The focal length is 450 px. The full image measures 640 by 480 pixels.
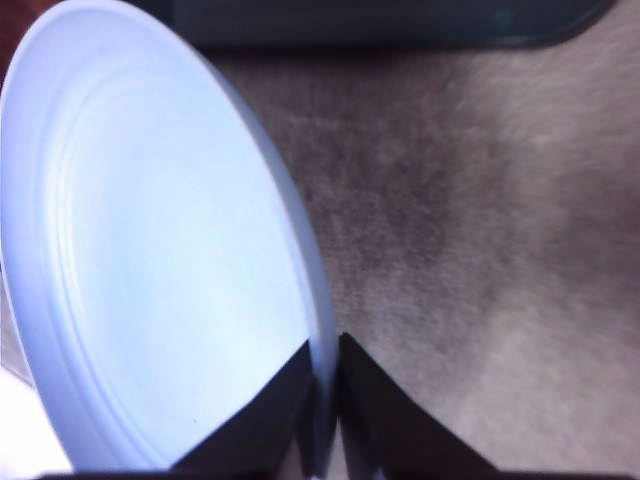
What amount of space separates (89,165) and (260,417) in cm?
14.9

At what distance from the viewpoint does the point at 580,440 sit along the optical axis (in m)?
0.141

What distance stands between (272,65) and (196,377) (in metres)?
0.131

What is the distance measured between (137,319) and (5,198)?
0.083m

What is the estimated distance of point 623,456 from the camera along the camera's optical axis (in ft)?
0.443

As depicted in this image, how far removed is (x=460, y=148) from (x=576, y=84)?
0.124 ft

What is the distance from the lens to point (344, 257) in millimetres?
183

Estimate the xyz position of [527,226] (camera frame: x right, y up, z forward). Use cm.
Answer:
(6.4, 0.4, 14.5)

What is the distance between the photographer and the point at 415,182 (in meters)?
0.164

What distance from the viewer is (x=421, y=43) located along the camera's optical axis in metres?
0.153

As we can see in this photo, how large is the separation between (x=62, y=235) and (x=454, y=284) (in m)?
0.176

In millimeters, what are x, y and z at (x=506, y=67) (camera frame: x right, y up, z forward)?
(57, 55, 146)

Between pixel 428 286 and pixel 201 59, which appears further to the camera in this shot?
pixel 428 286

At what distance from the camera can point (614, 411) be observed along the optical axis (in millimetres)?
136

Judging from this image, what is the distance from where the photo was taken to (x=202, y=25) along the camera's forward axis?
0.204 metres

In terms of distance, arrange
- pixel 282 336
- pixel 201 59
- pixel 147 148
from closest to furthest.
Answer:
pixel 201 59, pixel 282 336, pixel 147 148

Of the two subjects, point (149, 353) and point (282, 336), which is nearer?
point (282, 336)

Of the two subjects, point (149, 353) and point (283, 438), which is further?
point (149, 353)

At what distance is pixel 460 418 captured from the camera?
0.161 metres

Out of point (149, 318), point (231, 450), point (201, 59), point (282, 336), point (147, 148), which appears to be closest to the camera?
point (231, 450)

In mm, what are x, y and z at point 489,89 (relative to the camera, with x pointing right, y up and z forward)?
(53, 49, 149)

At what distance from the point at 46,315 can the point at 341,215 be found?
15.3 centimetres

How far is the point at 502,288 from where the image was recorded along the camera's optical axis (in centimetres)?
15.1
